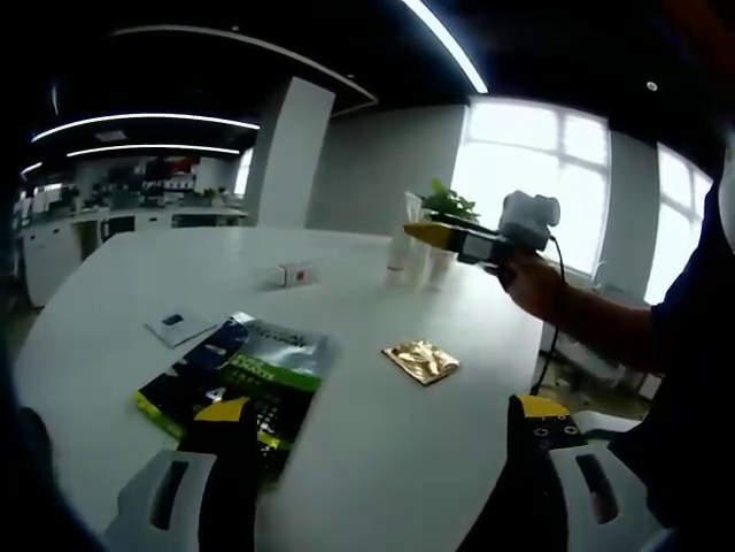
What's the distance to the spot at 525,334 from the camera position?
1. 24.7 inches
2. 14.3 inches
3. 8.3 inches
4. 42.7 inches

2.

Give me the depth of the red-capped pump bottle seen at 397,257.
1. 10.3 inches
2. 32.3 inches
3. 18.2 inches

3.

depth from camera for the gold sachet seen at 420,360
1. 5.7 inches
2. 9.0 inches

2.

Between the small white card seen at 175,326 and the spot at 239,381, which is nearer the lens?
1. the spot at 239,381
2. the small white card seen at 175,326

1.

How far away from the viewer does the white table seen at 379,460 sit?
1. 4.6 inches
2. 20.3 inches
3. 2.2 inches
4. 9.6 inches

1.

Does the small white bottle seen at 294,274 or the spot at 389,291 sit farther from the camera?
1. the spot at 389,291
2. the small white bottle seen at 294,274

1.

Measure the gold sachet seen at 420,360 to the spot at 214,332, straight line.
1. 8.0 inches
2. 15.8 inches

1.

